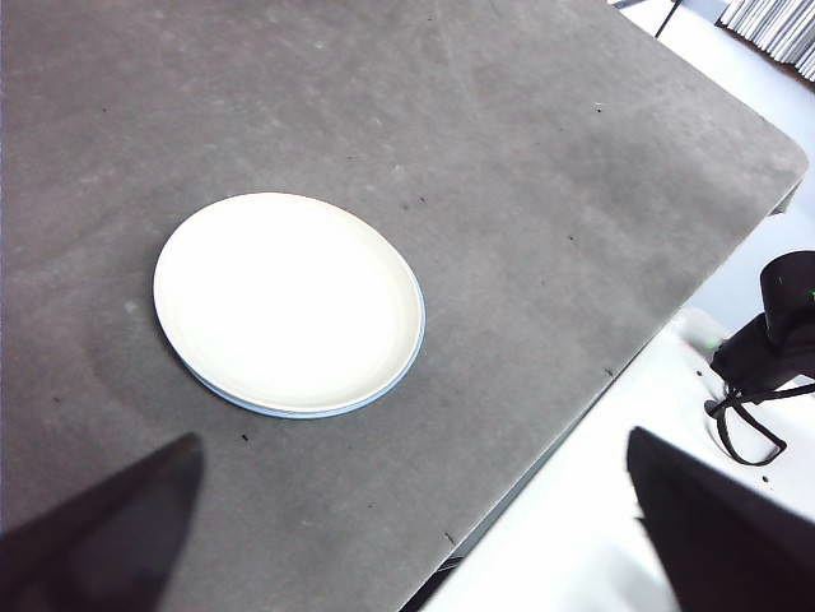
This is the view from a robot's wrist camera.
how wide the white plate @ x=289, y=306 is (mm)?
213 millimetres

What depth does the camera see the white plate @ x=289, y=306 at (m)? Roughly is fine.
0.47 metres

